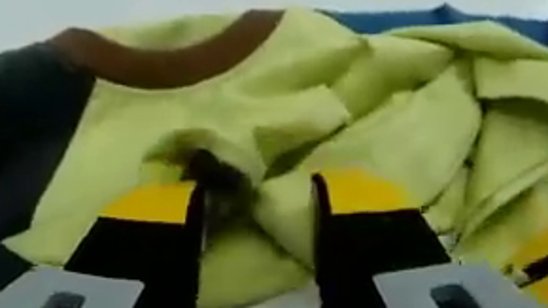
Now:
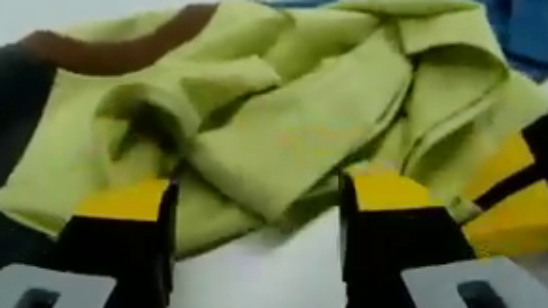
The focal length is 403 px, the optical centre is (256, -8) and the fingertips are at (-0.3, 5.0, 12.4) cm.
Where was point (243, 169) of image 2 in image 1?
[302, 219]
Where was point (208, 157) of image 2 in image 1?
[271, 208]
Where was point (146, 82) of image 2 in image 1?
[202, 108]
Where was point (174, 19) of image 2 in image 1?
[233, 27]
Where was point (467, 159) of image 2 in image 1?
[523, 224]
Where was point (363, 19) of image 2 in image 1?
[438, 53]
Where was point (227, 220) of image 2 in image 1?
[284, 274]
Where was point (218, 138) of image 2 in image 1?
[281, 186]
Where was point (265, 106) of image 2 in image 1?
[333, 152]
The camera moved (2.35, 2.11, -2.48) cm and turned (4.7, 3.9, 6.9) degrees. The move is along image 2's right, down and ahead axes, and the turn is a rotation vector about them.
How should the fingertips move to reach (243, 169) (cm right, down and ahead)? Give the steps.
In image 1: (302, 219)
Lens distortion: too large to triangulate
Depth by eye ≈ 14.1 cm
Right of the camera ≈ -0.5 cm
Down from the camera ≈ 6.6 cm
From the fingertips = (right, down, depth) − fingertips = (-0.5, 6.6, 14.1) − (-0.3, 5.0, 12.4) = (-0.2, 1.6, 1.7) cm
Between the fingers? no
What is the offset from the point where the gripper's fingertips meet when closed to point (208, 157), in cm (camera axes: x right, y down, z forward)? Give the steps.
In image 1: (271, 208)
Lens distortion: too large to triangulate
Depth by eye ≈ 14.5 cm
Right of the camera ≈ -1.8 cm
Down from the camera ≈ 6.3 cm
From the fingertips = (right, down, depth) − fingertips = (-1.8, 6.3, 14.5) − (-0.3, 5.0, 12.4) = (-1.5, 1.3, 2.1) cm
Between the fingers? no
